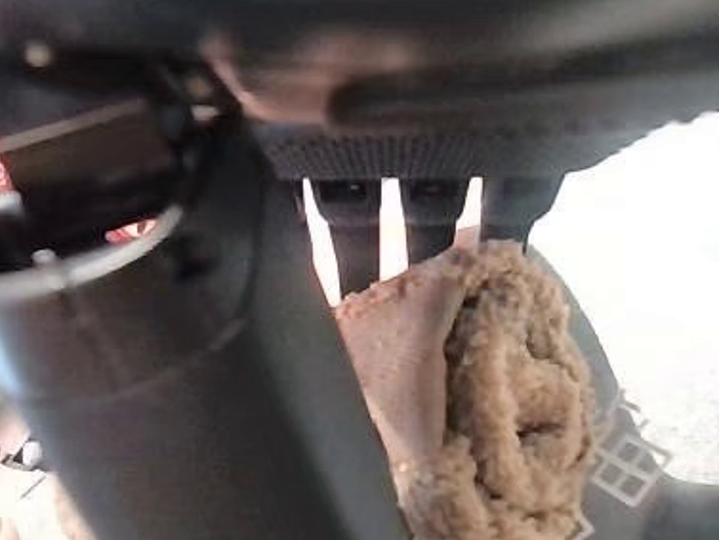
Does the spot at (668, 329) appear deeper in the image than the spot at (29, 29)?
Answer:
Yes
depth from camera for the spot at (248, 455)
In mm, please.
Answer:
Approx. 62 millimeters
In this picture, how far from the camera is the spot at (309, 151)? In mm, please.
Answer:
Approx. 71 millimeters
Depth of the spot at (208, 319) from the viewer? In mm, please.
Answer:
Approx. 55 millimeters
Now find how far the spot at (309, 151) is from the spot at (519, 31). In mm, please.
Answer:
Approx. 29 millimeters
depth from camera for the spot at (109, 395)
In mm, please.
Answer:
Approx. 55 millimeters
Estimate how far the spot at (668, 329) lies from the spot at (248, 455) in the physical scene. In mm, please.
Answer:
Approx. 639 millimeters
